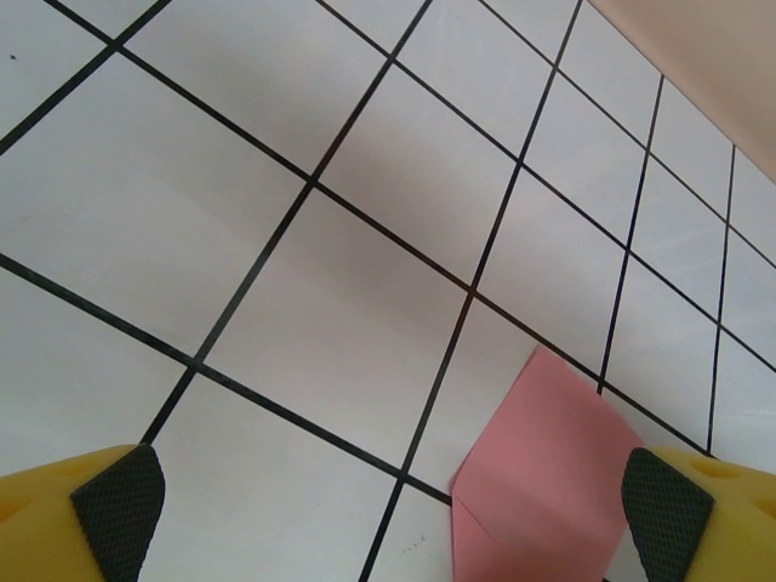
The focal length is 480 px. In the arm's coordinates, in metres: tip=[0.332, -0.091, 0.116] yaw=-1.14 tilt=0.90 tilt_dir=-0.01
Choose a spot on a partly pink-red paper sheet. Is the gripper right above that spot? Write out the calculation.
Partly pink-red paper sheet: pixel (537, 506)
Spot straight below the gripper: (257, 460)
Gap right in the image: about 0.139 m
Gap up in the image: about -0.022 m
Image right, in the arm's axes = (cos(yaw), sin(yaw)) = (cos(-1.14), sin(-1.14)) = (0.418, -0.909)
Image up, in the arm's axes = (-sin(yaw), cos(yaw)) = (0.909, 0.418)
Move = gap right * image right + gap up * image up = 0.139 * (0.418, -0.909) + (-0.022) * (0.909, 0.418) = (0.038, -0.136) m
Goal = tip + move = (0.332, -0.091) + (0.038, -0.136) = (0.370, -0.227) m
Distance to move = sqrt(0.038^2 + (-0.136)^2) = 0.141 m
Lined up (within 0.02 m)? 0.141 >= 0.02, so no
